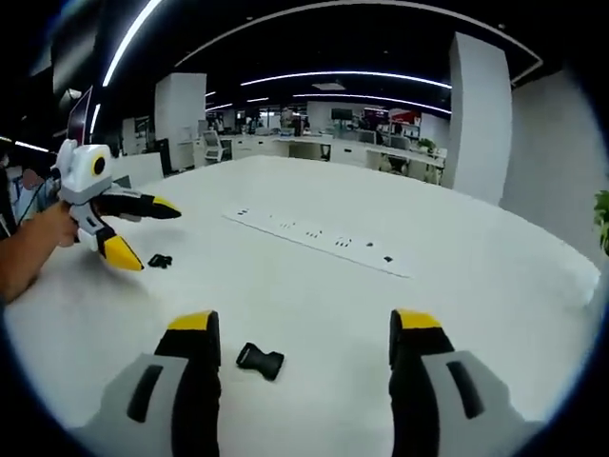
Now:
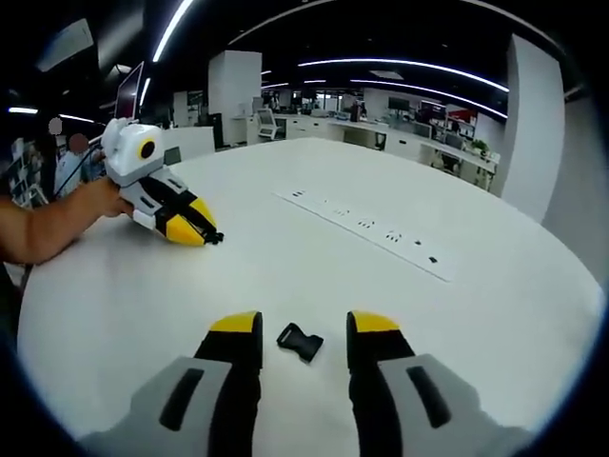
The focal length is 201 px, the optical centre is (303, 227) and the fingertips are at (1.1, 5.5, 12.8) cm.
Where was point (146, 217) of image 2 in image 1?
[89, 237]
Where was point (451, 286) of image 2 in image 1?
[411, 282]
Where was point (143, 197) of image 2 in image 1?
[88, 217]
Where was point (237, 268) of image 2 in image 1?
[188, 290]
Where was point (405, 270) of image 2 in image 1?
[360, 273]
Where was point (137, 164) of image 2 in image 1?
[91, 181]
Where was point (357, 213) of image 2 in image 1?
[303, 224]
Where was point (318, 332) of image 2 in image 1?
[276, 349]
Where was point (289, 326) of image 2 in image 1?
[246, 345]
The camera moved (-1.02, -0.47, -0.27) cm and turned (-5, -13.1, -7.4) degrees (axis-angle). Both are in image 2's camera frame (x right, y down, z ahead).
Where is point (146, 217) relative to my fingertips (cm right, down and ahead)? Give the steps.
In image 1: (89, 237)
Lens distortion: too large to triangulate
Estimated depth ≈ 18.7 cm
Right of the camera ≈ -18.9 cm
Down from the camera ≈ -1.2 cm
Offset = (right, down, depth) - fingertips = (-18.9, -1.2, 18.7) - (1.1, 5.5, 12.8) = (-20.0, -6.7, 5.9) cm
Between the fingers? no
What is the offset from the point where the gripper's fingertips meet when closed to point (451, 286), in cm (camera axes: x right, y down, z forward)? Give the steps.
In image 1: (411, 282)
Lens distortion: too large to triangulate
Estimated depth ≈ 16.7 cm
Right of the camera ≈ 16.1 cm
Down from the camera ≈ 6.3 cm
Offset = (right, down, depth) - fingertips = (16.1, 6.3, 16.7) - (1.1, 5.5, 12.8) = (15.0, 0.8, 3.9) cm
Between the fingers? no
